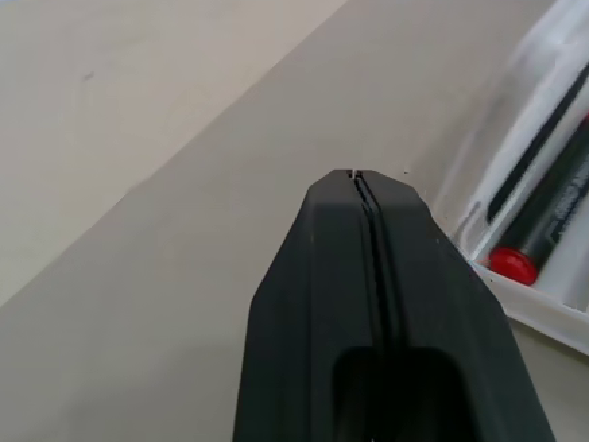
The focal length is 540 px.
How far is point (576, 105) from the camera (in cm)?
25.0
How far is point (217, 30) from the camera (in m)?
0.397
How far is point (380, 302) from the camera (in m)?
0.064
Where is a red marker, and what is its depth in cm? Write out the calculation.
Pixel: (526, 245)
Endpoints: (547, 173), (584, 196)
Span in the image = sqrt((584 - 547)^2 + (196 - 173)^2) = 44 px
Real span: about 1.6 cm
Depth = focal length * real span / span in the image = 540 * 1.6 / 44 = 19.6 cm
